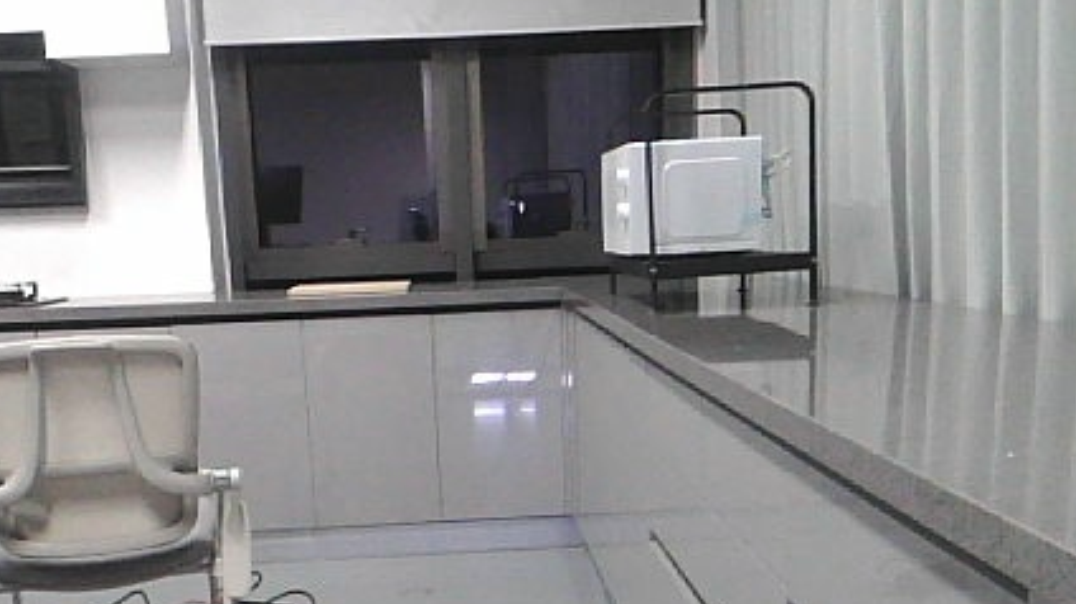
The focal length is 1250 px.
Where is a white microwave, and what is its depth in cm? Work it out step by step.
Location: (691, 186)
Endpoints: (602, 200), (764, 192)
Size in the image = sqrt((764 - 602)^2 + (200 - 192)^2) = 162 px
Real size: about 36.8 cm
Distance from the camera = focal length * real size / size in the image = 1250 * 36.8 / 162 = 284.0 cm
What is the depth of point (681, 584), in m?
2.162
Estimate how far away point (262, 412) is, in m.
3.736
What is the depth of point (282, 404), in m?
3.731
